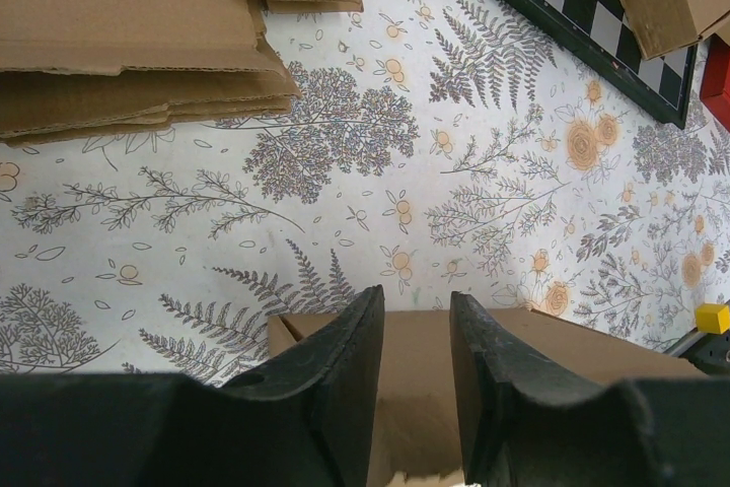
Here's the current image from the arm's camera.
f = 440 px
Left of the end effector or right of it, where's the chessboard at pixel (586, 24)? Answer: right
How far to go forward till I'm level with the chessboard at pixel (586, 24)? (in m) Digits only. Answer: 0.301
